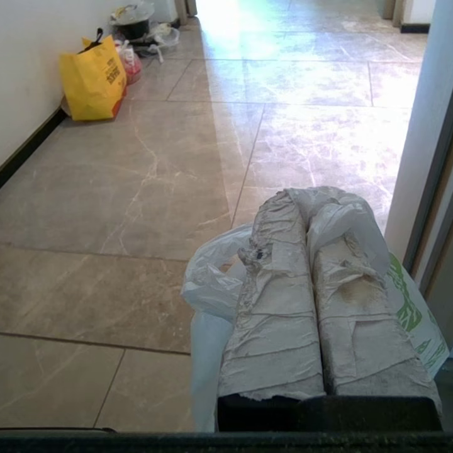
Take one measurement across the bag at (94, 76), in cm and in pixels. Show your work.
Real span ~ 24.7 cm
Opposite edges: (62, 86), (123, 68)
Span in the image = sqrt((123 - 62)**2 + (86 - 68)**2) = 64 px
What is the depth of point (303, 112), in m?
1.556
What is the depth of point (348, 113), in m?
1.546
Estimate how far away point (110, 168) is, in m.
1.341
